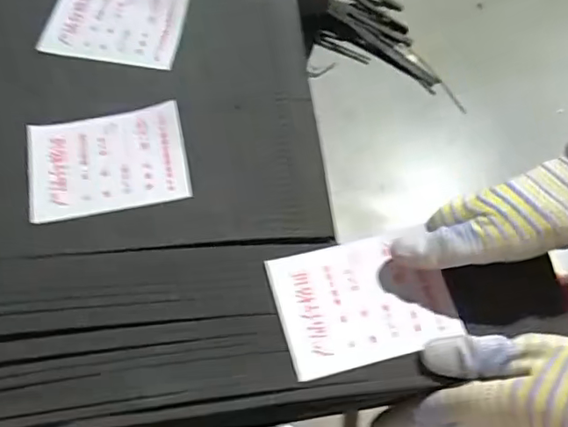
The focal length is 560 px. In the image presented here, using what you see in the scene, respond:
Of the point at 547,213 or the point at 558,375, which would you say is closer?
the point at 558,375

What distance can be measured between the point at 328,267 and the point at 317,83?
1.346 metres

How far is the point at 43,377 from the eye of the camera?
0.313 metres

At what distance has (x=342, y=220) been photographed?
1.475m

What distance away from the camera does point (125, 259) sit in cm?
34.6

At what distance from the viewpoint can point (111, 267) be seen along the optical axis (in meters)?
0.343

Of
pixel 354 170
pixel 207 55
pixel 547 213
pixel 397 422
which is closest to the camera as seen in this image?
pixel 547 213

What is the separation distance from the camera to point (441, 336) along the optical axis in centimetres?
33.7

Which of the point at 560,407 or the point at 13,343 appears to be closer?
the point at 560,407

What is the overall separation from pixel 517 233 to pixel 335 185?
3.893 feet

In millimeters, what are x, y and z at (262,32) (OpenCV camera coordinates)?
(-17, -139, 439)

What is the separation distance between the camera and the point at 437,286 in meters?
0.355

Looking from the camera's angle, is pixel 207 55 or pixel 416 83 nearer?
pixel 207 55

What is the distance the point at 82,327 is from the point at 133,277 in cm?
4.2

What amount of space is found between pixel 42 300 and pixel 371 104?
1.406 m

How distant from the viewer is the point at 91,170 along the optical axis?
37.9 cm

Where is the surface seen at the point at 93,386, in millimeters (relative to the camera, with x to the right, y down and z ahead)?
(-109, 99, 310)

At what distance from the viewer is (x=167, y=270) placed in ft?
1.126

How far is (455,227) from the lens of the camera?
334 millimetres

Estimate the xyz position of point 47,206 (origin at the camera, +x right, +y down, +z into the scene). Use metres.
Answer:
(-0.157, -0.005, 0.364)

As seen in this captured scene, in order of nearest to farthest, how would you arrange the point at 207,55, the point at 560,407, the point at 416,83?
the point at 560,407, the point at 207,55, the point at 416,83

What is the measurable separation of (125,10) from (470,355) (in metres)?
0.362

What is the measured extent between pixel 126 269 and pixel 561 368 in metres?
0.250
